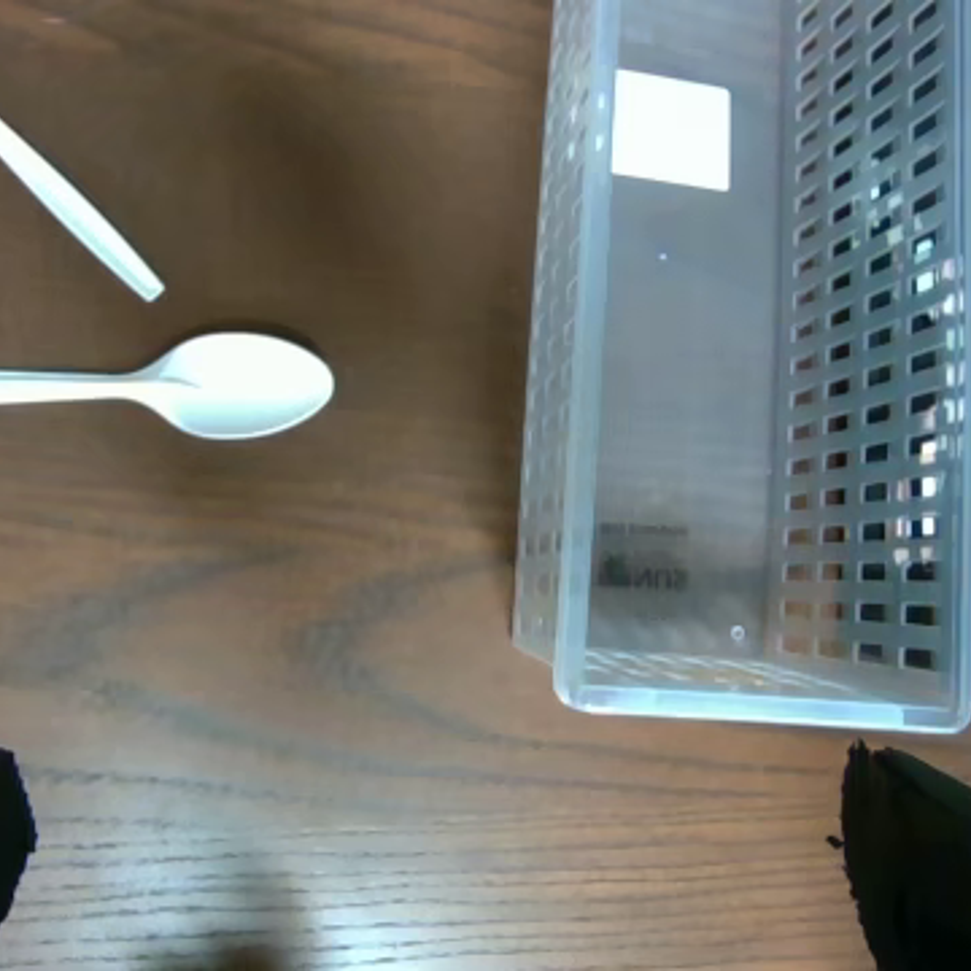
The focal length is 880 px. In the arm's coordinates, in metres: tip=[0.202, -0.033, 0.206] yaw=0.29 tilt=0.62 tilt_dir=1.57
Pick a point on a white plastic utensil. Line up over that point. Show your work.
White plastic utensil: pixel (241, 387)
Spot straight below the gripper: (295, 662)
Offset right in the picture ≈ -0.022 m
Offset up in the picture ≈ 0.095 m
Picture right, in the arm's axes = (cos(yaw), sin(yaw)) = (cos(0.29), sin(0.29)) = (0.958, 0.286)
Picture up, in the arm's axes = (-sin(yaw), cos(yaw)) = (-0.286, 0.958)
Move = offset right × picture right + offset up × picture up = -0.022 × (0.958, 0.286) + 0.095 × (-0.286, 0.958) = (-0.048, 0.085) m
Target = tip + move = (0.202, -0.033) + (-0.048, 0.085) = (0.154, 0.052) m
Length of the move = √((-0.048)² + 0.085²) = 0.098 m
Lined up to begin with (within 0.02 m)? 0.098 ≥ 0.02, so no
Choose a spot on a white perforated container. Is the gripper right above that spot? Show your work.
White perforated container: pixel (751, 473)
Spot straight below the gripper: (295, 662)
Offset right in the picture ≈ 0.177 m
Offset up in the picture ≈ 0.072 m
Picture right, in the arm's axes = (cos(yaw), sin(yaw)) = (cos(0.29), sin(0.29)) = (0.958, 0.286)
Picture up, in the arm's axes = (-sin(yaw), cos(yaw)) = (-0.286, 0.958)
Move = offset right × picture right + offset up × picture up = 0.177 × (0.958, 0.286) + 0.072 × (-0.286, 0.958) = (0.149, 0.120) m
Target = tip + move = (0.202, -0.033) + (0.149, 0.120) = (0.351, 0.087) m
Length of the move = √(0.149² + 0.120²) = 0.191 m
Lined up (within 0.02 m)? 0.191 ≥ 0.02, so no
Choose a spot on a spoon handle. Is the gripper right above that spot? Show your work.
Spoon handle: pixel (49, 187)
Spot straight below the gripper: (295, 662)
Offset right in the picture ≈ -0.090 m
Offset up in the picture ≈ 0.164 m
Picture right, in the arm's axes = (cos(yaw), sin(yaw)) = (cos(0.29), sin(0.29)) = (0.958, 0.286)
Picture up, in the arm's axes = (-sin(yaw), cos(yaw)) = (-0.286, 0.958)
Move = offset right × picture right + offset up × picture up = -0.090 × (0.958, 0.286) + 0.164 × (-0.286, 0.958) = (-0.133, 0.131) m
Target = tip + move = (0.202, -0.033) + (-0.133, 0.131) = (0.069, 0.098) m
Length of the move = √((-0.133)² + 0.131²) = 0.187 m
Lined up (within 0.02 m)? 0.187 ≥ 0.02, so no
